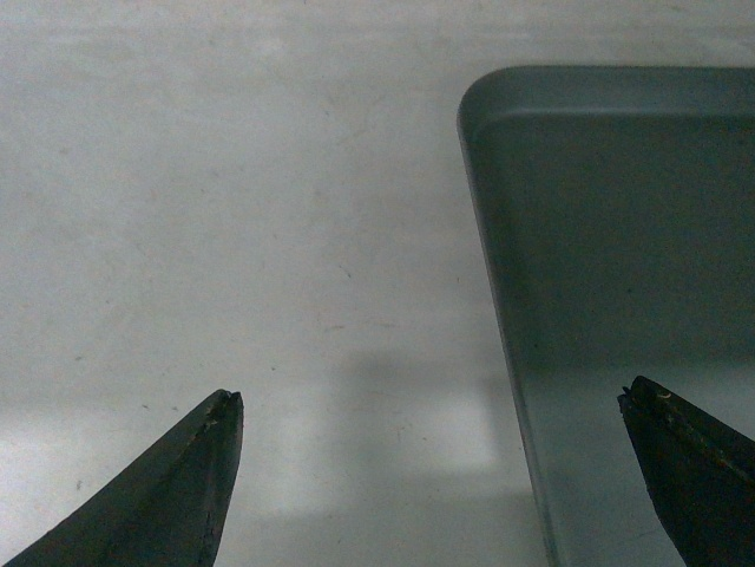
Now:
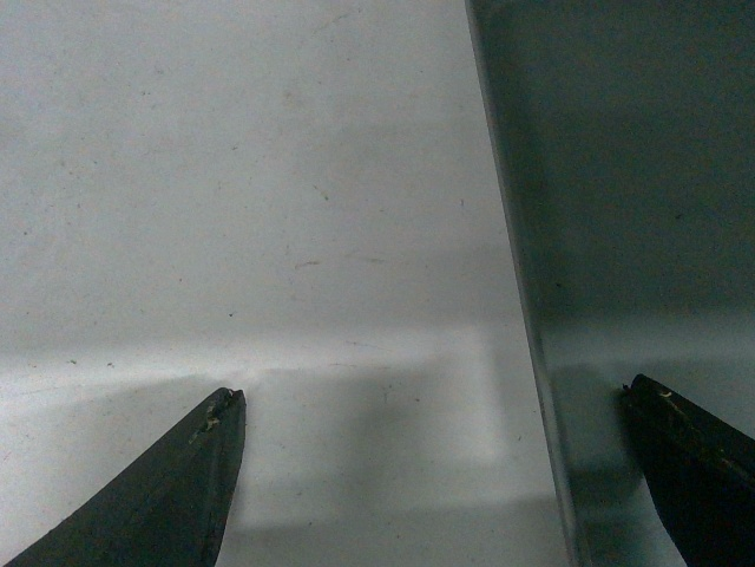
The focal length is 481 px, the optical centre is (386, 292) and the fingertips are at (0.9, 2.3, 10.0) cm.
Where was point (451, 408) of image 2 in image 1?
[452, 445]
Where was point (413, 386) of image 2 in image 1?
[421, 428]
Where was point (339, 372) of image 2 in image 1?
[360, 415]
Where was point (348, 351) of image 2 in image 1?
[367, 398]
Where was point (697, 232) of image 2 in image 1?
[646, 302]
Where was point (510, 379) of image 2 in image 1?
[503, 433]
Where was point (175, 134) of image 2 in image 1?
[228, 223]
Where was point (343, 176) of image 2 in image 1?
[363, 258]
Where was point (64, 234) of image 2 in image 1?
[138, 303]
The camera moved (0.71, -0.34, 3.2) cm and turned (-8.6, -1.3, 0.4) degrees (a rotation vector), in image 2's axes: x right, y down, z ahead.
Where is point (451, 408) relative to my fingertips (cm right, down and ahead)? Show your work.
In image 1: (452, 445)
Lens distortion: small
Corrected for the turn = (452, 445) rotated by (8.6, 1.3, -0.4) degrees = (461, 368)
Shift in y = 368 − 408 = -40 px
Pixels from centre = 368 − 292 = 76 px
Depth = (focal length × move down − pixels from centre × move ahead) ÷ shift = (481 × (-0.34) − 76 × 3.2) ÷ (-40) = (-163.54 − 243.2) ÷ (-40) = -406.74 ÷ (-40) = 10.2 cm
Right of the camera = (x − centre x) × depth ÷ focal length = (451 − 386) × 10.2 ÷ 481 = 1.4 cm
Down from the camera = (y − centre y) × depth ÷ focal length = (408 − 292) × 10.2 ÷ 481 = 2.5 cm
Offset = (right, down, depth) − fingertips = (1.4, 2.5, 10.2) − (0.9, 2.3, 10.0) = (0.5, 0.2, 0.2) cm
If I closed now, would that point be between the fingertips? yes
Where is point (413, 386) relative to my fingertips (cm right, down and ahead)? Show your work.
In image 1: (421, 428)
Lens distortion: small
Corrected for the turn = (421, 428) rotated by (8.6, 1.3, -0.4) degrees = (431, 353)
Shift in y = 353 − 386 = -33 px
Pixels from centre = 353 − 292 = 61 px
Depth = (focal length × move down − pixels from centre × move ahead) ÷ shift = (481 × (-0.34) − 61 × 3.2) ÷ (-33) = (-163.54 − 195.2) ÷ (-33) = -358.74 ÷ (-33) = 10.9 cm
Right of the camera = (x − centre x) × depth ÷ focal length = (413 − 386) × 10.9 ÷ 481 = 0.6 cm
Down from the camera = (y − centre y) × depth ÷ focal length = (386 − 292) × 10.9 ÷ 481 = 2.1 cm
Offset = (right, down, depth) − fingertips = (0.6, 2.1, 10.9) − (0.9, 2.3, 10.0) = (-0.3, -0.2, 0.9) cm
If I closed now, would that point be between the fingertips? maybe
